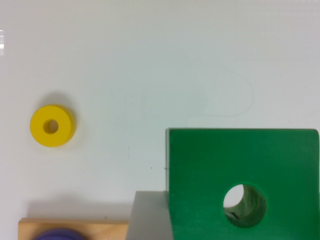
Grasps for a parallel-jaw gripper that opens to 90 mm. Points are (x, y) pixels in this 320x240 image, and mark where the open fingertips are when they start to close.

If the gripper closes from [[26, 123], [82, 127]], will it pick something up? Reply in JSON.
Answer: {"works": true}

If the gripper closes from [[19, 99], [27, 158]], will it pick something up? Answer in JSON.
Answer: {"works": false, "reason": "misses"}

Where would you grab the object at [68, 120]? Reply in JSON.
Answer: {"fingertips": [[51, 95], [57, 155]]}

